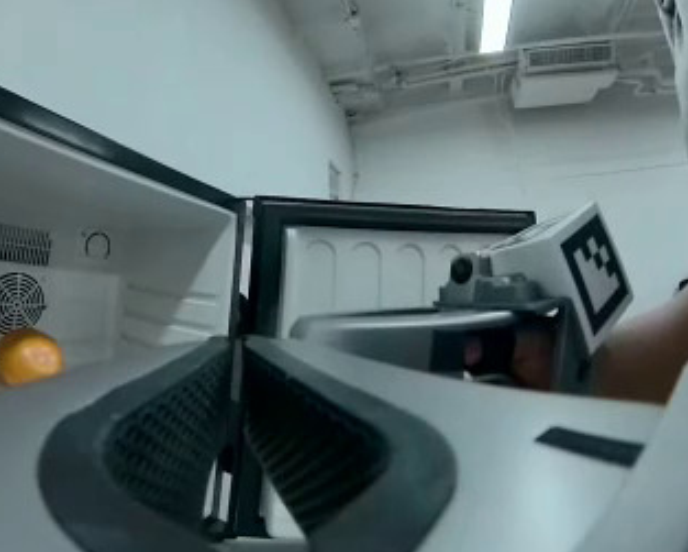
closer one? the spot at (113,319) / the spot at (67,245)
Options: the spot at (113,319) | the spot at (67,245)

the spot at (67,245)

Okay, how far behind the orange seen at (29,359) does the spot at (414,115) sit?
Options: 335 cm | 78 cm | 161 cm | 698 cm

335 cm

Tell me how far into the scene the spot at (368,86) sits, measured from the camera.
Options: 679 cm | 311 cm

311 cm

